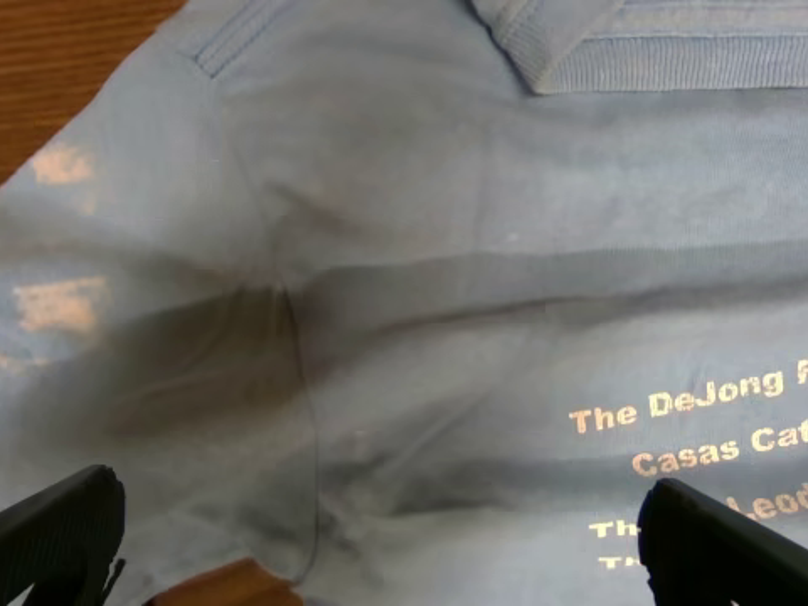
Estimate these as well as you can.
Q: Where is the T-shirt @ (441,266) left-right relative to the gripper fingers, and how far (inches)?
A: Right by 0.8 inches.
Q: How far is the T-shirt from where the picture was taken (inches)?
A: ~7.1 inches.
